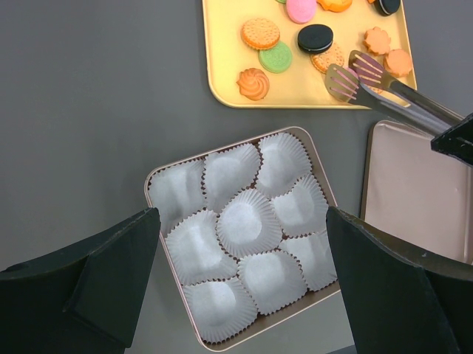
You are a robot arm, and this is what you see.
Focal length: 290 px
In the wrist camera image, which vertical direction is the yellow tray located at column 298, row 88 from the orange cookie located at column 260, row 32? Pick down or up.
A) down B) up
A
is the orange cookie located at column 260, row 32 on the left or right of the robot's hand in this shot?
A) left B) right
B
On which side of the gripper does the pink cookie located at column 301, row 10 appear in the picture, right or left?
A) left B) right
B
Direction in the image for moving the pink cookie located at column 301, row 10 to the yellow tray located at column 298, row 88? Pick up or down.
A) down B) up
A
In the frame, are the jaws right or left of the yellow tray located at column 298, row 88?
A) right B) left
B
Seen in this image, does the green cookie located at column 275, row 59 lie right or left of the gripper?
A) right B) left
A
